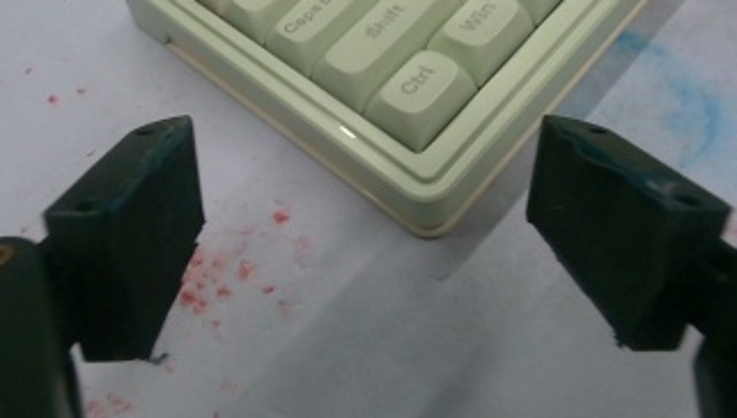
depth at pixel [189, 322] (cm) = 13.3
pixel [313, 370] z distance from camera (cm) = 12.2
lens-to-pixel [329, 400] distance (cm) = 11.9
pixel [361, 191] depth value (cm) = 13.7
camera range to pixel [614, 1] (cm) = 12.8
Euclidean distance pixel [361, 191] to pixel [329, 400] (cm) = 5.3
pixel [650, 122] to pixel [614, 1] straight line (cm) = 3.3
